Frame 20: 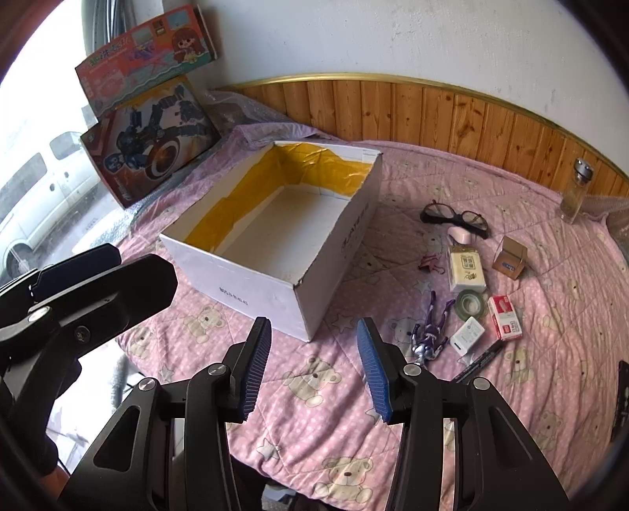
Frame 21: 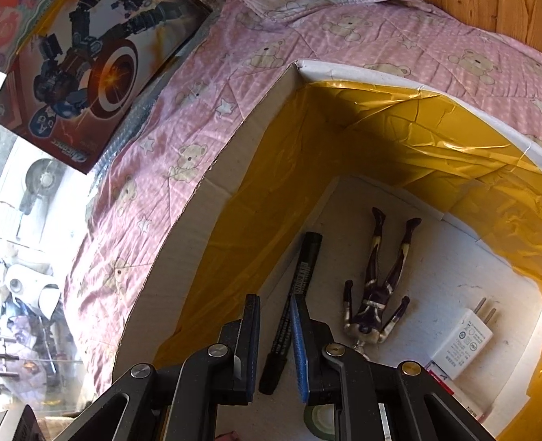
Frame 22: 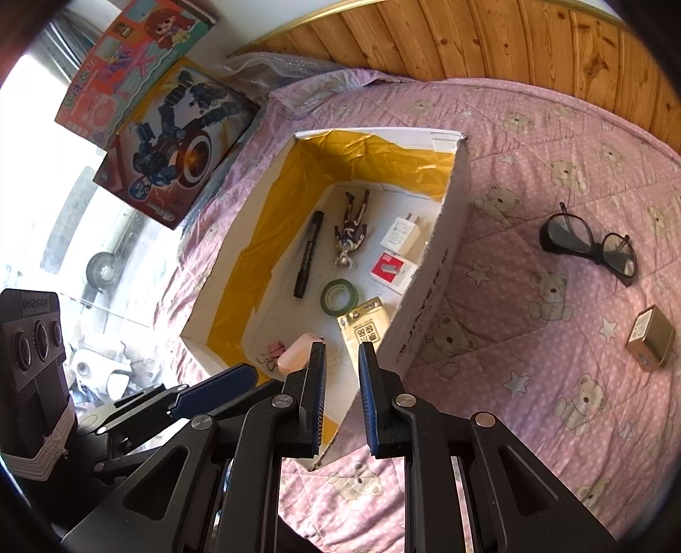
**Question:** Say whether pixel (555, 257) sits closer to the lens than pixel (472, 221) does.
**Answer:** yep

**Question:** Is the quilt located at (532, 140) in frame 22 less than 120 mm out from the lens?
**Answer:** nope

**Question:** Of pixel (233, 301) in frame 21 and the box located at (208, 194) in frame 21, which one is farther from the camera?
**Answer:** pixel (233, 301) in frame 21

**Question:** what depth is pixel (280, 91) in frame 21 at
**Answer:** approx. 108 mm

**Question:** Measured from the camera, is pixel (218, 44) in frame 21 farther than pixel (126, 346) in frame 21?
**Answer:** yep

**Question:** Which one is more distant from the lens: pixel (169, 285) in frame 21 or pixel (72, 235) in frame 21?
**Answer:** pixel (72, 235) in frame 21

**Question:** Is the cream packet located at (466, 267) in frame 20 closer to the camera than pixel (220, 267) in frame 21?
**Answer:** nope

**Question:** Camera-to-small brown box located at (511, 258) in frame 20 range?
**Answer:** approx. 294 mm

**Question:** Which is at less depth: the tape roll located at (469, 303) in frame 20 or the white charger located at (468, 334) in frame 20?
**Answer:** the white charger

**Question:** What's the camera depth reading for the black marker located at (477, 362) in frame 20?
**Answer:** approx. 229 mm

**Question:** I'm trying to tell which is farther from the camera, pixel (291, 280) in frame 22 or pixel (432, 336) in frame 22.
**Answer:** pixel (291, 280) in frame 22

